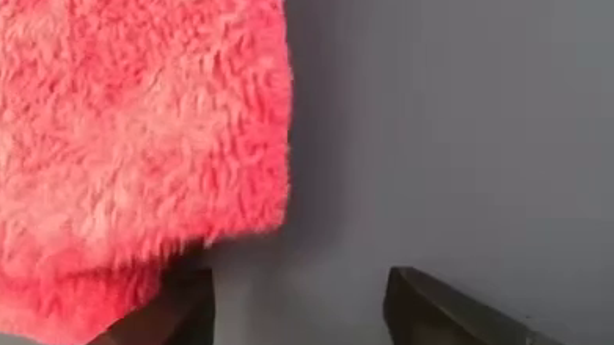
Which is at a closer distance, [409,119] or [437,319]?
[437,319]

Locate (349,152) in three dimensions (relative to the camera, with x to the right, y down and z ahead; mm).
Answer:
(9, -4, 116)

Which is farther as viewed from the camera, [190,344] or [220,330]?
[220,330]

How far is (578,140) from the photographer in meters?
0.105

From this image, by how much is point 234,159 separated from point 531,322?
0.213 ft

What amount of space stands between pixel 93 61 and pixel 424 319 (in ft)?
0.276

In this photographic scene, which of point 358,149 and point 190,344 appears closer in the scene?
point 190,344

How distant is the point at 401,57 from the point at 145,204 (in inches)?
2.56

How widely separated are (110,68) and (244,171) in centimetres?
3.7

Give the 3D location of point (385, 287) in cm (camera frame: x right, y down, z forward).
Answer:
(1.6, 2.4, 10.7)

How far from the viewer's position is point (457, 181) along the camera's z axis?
0.358 ft

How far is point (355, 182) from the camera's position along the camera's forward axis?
11.5 centimetres

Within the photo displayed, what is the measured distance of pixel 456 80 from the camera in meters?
0.114

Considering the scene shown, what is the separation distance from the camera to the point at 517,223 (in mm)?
104

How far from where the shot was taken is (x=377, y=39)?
12.1 cm

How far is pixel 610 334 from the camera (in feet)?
0.315

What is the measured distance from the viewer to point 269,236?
117 millimetres

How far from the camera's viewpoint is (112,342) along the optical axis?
67 millimetres

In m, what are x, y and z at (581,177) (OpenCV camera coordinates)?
(0.052, 0.001, 0.103)

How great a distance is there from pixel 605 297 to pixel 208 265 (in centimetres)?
8.1

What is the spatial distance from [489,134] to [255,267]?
58 millimetres
